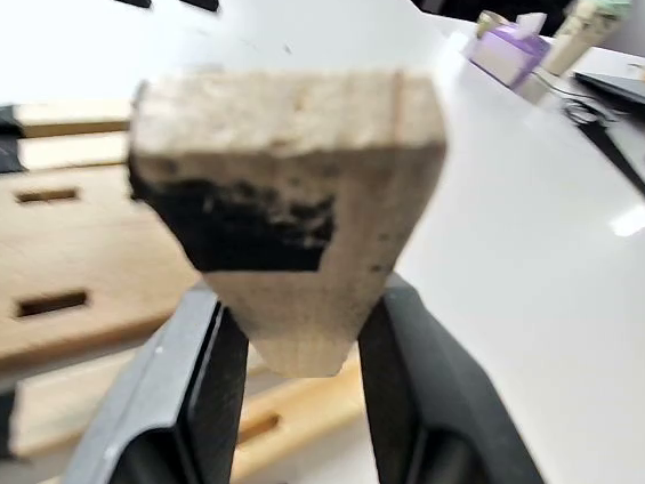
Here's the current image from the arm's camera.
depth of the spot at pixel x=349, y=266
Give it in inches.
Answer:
about 2.2 inches
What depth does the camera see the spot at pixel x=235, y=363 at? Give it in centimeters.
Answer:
about 7.3 centimeters
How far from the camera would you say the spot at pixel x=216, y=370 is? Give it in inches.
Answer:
about 2.5 inches
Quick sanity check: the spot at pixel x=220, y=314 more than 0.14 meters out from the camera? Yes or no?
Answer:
no
